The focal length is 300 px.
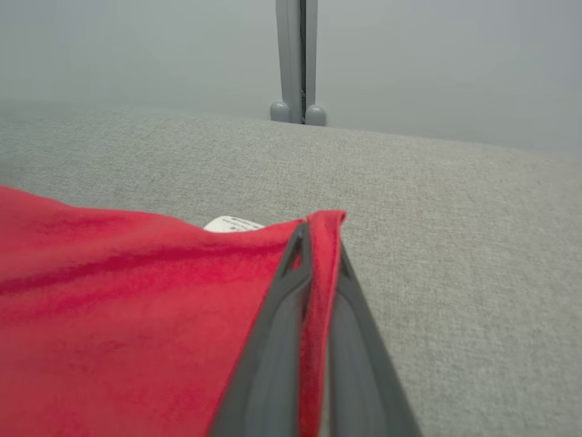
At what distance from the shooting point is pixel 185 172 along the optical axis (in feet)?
0.739

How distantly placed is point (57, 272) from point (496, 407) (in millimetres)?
214

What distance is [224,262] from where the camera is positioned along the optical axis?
16.2cm

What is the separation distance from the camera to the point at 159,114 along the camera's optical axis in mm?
309

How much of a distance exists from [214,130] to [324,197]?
0.136 metres

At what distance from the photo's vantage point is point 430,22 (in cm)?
40.4

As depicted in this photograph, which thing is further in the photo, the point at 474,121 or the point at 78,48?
the point at 78,48

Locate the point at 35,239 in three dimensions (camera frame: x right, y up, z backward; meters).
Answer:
(-0.146, -0.012, -0.178)

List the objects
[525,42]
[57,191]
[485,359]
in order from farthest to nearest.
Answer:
[525,42] → [57,191] → [485,359]

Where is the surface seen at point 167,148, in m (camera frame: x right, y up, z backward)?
(-0.101, 0.058, -0.252)

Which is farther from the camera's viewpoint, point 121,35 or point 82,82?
point 82,82

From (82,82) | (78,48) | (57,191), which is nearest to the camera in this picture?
(57,191)

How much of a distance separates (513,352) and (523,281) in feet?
0.148

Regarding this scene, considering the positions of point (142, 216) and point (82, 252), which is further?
point (142, 216)

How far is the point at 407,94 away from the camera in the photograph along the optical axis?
1.595ft

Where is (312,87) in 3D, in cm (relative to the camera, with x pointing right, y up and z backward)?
(3.9, 23.7, -52.9)

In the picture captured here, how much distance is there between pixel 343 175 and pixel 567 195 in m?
0.173

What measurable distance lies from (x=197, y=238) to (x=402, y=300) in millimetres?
113

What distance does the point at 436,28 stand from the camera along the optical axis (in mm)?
407

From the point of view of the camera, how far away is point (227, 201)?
20.0 centimetres

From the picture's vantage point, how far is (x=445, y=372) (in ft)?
0.403

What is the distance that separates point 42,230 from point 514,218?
296 millimetres

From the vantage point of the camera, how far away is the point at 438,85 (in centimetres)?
46.0
